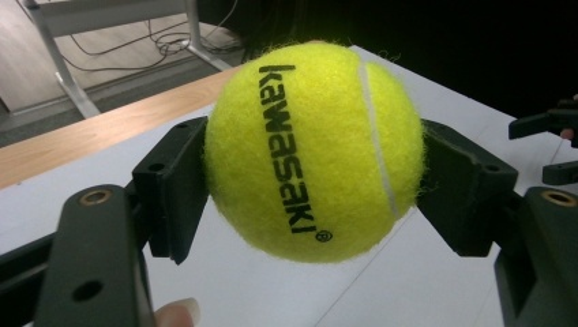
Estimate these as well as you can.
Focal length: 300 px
point (263, 218) depth value (inches): 3.3
camera depth of the ball at (314, 149) (inches): 3.0
proximity winner point (261, 146) vs point (157, 98): point (261, 146)
more remote of point (261, 108) and point (130, 119): point (130, 119)
